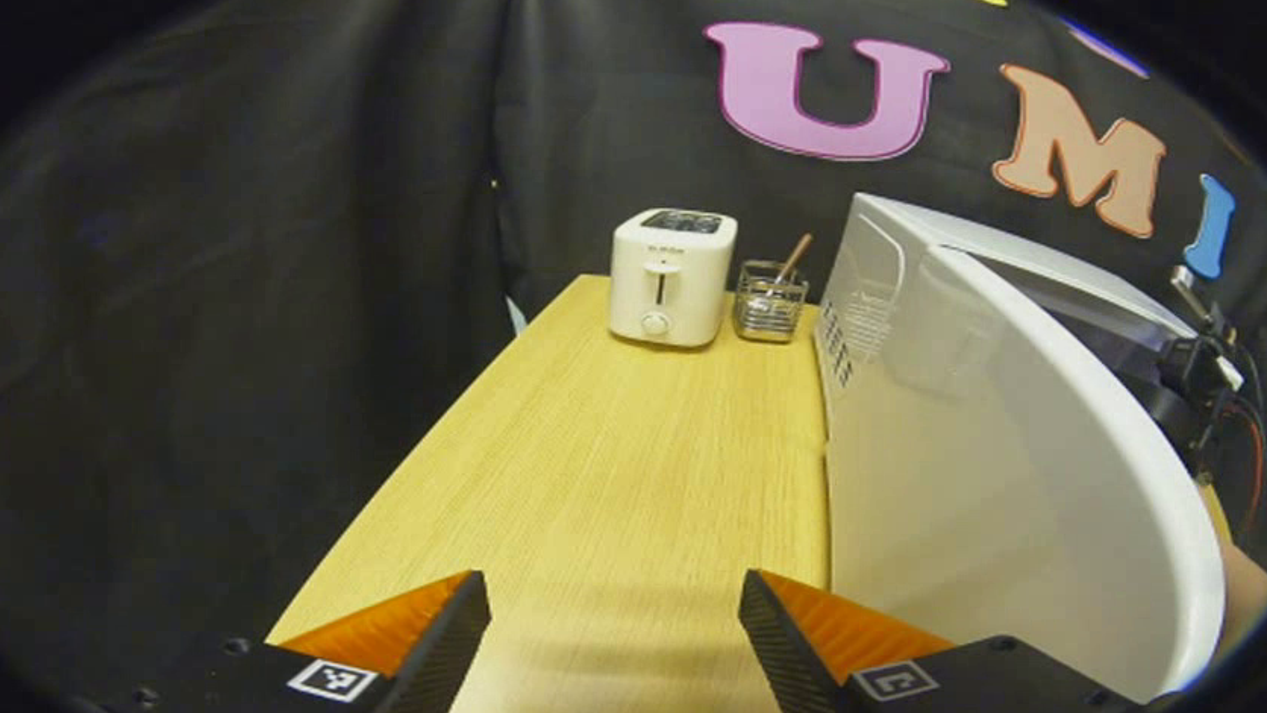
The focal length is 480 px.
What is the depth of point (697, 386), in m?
0.479
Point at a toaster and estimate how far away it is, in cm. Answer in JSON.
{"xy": [675, 278], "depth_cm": 46.4}
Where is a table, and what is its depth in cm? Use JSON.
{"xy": [587, 460], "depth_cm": 38.6}
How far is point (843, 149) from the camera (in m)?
0.489
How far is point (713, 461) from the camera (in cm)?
38.9
